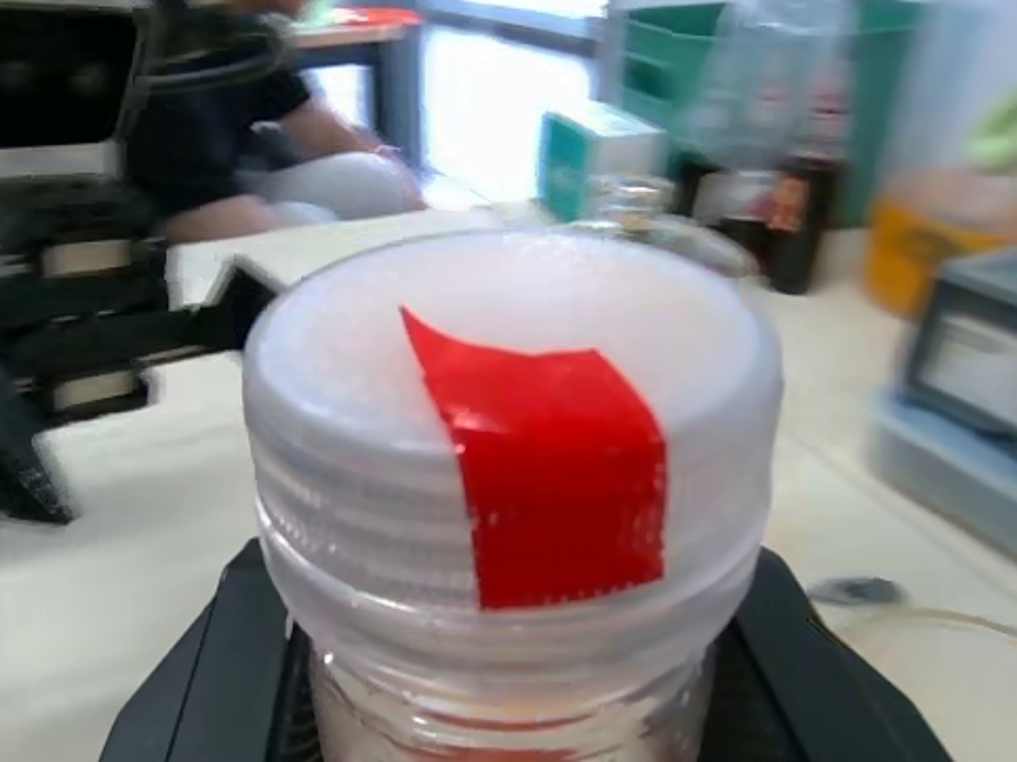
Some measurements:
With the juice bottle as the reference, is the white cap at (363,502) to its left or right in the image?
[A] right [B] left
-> [B]
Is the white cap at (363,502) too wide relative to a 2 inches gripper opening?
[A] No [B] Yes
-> [A]
